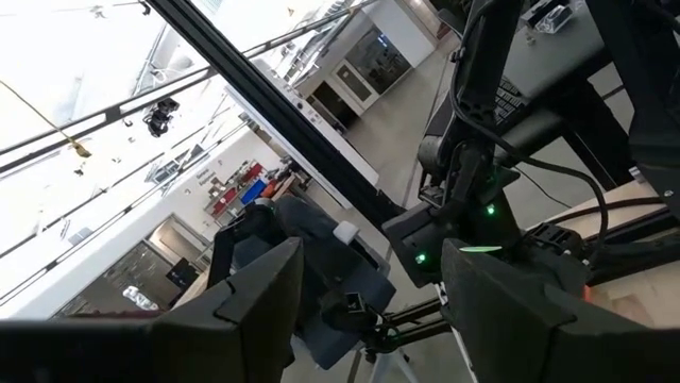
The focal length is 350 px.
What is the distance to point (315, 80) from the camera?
16.382 feet

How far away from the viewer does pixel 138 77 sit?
3.806 metres

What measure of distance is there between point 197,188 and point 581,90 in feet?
16.626

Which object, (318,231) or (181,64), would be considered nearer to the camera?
(318,231)

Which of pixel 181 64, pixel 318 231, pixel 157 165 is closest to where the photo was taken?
pixel 318 231

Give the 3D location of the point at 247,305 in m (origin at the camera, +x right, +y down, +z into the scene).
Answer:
(-0.017, 0.021, 0.064)

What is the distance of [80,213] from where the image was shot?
4392mm

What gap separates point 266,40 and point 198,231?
9.188 feet

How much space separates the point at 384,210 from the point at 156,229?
506.9cm

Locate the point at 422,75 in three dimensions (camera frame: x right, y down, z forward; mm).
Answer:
(1199, -1715, 5003)

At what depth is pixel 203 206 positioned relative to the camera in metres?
5.072

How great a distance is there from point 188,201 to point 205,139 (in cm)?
95.0

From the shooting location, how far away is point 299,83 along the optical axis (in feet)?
16.270

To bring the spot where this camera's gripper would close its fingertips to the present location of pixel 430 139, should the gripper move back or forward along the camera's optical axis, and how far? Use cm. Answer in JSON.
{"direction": "forward", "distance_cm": 25.6}

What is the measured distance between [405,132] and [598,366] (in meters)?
4.964

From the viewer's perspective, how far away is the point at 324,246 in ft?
6.045

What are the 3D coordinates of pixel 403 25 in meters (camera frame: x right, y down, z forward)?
(0.919, -2.436, 4.983)

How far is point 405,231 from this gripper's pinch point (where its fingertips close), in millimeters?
255

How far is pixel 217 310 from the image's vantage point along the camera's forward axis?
0.203 feet

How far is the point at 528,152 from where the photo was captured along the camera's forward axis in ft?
2.677

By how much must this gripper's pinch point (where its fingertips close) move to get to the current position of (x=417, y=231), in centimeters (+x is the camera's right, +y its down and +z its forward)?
(6.9, 2.1, 24.6)

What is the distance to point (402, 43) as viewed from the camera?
16.473ft

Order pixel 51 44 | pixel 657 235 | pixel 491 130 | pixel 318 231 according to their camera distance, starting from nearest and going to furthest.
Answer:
1. pixel 491 130
2. pixel 657 235
3. pixel 318 231
4. pixel 51 44

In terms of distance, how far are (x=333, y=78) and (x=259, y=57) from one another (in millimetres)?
1151

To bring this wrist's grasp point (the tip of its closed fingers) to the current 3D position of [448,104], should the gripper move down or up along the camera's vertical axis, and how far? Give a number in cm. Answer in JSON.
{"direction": "up", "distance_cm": 10.9}

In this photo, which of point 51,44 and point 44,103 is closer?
point 51,44

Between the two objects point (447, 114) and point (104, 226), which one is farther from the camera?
point (104, 226)
